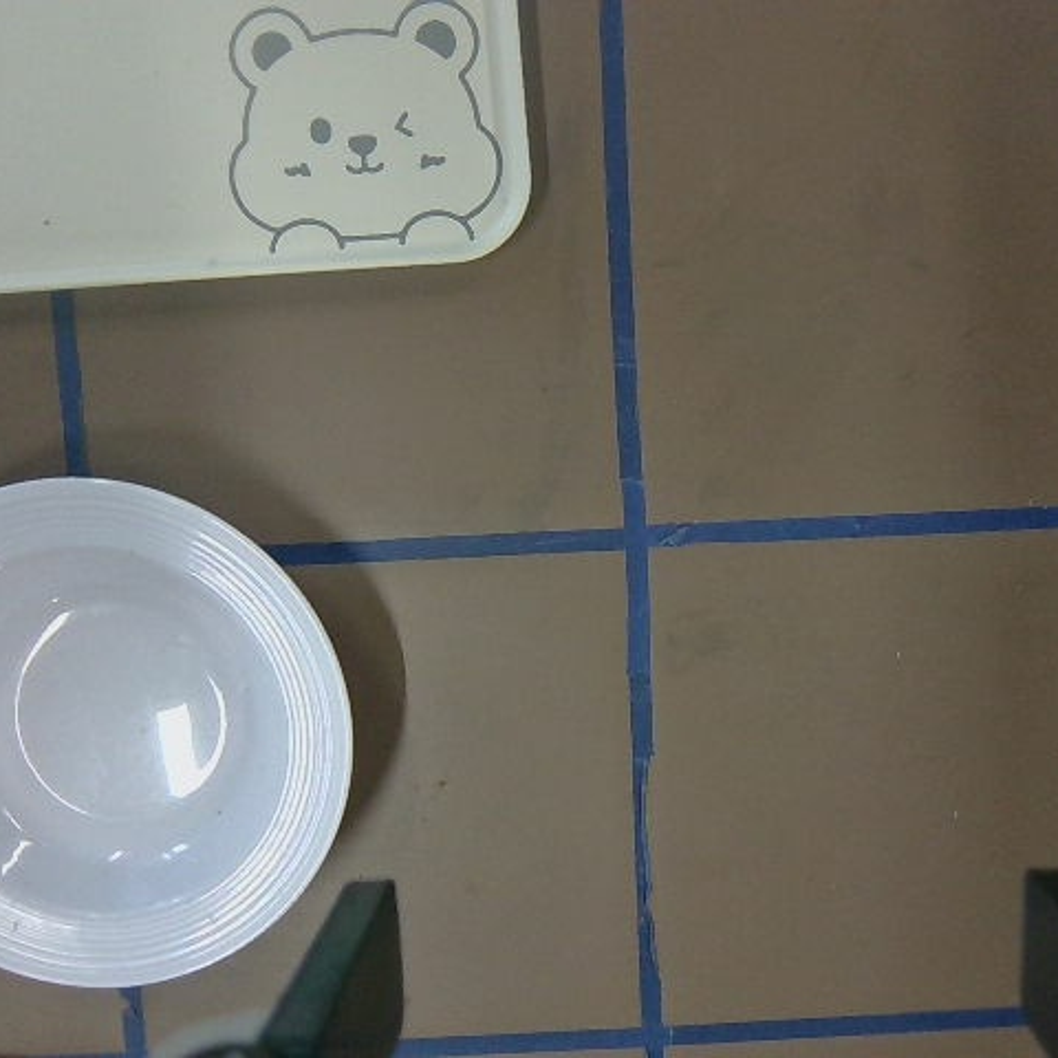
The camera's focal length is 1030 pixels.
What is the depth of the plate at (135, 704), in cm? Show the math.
Actual size ≈ 22.3 cm
Edges: (135, 486), (135, 984)
Size in pixels = 984 - 486 = 498 px
Depth = focal length × actual size / size in pixels = 1030 × 22.3 / 498 = 46.1 cm
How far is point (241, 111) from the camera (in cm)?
43.8
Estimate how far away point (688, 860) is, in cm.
48.4
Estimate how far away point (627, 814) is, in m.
0.481
